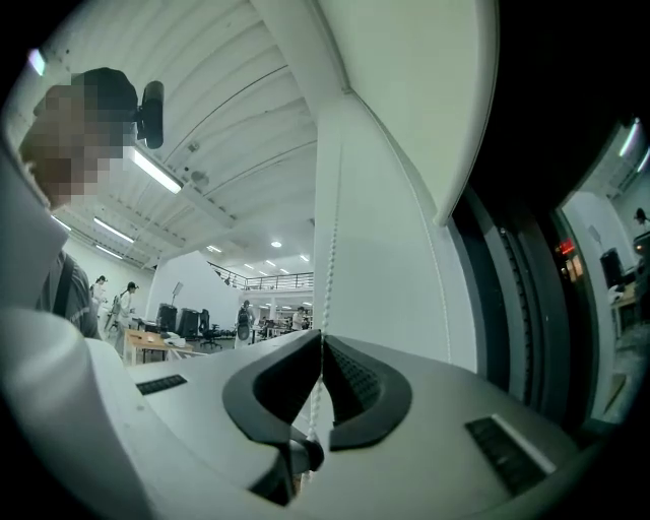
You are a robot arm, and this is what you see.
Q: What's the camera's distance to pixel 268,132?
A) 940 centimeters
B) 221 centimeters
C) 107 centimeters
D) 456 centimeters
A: C
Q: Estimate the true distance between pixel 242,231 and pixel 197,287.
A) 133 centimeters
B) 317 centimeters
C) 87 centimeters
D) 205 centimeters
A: B
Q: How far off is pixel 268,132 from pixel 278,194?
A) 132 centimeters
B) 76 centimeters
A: B
